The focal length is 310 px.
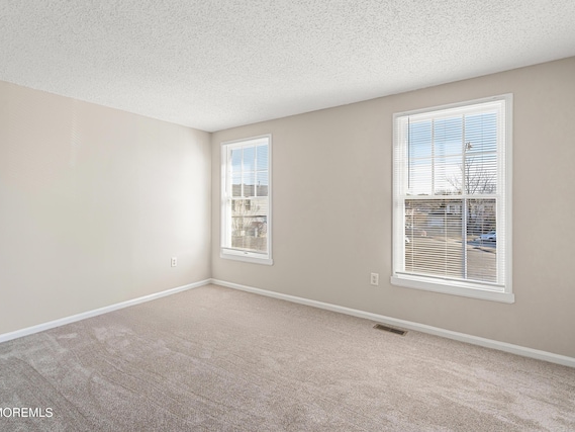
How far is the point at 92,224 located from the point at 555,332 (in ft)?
15.7

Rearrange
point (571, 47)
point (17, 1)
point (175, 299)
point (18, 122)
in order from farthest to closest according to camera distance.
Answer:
point (175, 299) > point (18, 122) > point (571, 47) > point (17, 1)

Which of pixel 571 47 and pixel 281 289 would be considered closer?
pixel 571 47

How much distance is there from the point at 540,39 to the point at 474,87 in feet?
2.18

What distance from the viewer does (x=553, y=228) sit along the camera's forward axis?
9.02ft

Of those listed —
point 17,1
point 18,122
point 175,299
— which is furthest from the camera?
point 175,299

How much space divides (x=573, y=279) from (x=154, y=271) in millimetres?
4561

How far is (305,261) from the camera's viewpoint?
417cm

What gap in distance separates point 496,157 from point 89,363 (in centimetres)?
406

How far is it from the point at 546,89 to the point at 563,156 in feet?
1.96

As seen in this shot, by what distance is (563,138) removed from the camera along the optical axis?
270 cm

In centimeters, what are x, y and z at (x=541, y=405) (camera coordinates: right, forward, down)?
(171, 217, 128)

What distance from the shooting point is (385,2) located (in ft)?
6.47

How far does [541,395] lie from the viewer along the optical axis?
7.50 ft

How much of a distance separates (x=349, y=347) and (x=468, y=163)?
2139mm

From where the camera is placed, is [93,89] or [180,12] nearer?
[180,12]

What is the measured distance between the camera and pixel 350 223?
12.5 ft

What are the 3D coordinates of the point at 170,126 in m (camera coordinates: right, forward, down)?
(-1.72, 4.49, -1.30)

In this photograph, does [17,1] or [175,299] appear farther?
[175,299]

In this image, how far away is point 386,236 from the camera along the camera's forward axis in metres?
3.56

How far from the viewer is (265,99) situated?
3624 mm

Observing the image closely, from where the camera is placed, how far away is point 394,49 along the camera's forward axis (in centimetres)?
252

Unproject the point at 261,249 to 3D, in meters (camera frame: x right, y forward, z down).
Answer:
(-0.41, 4.73, 0.51)
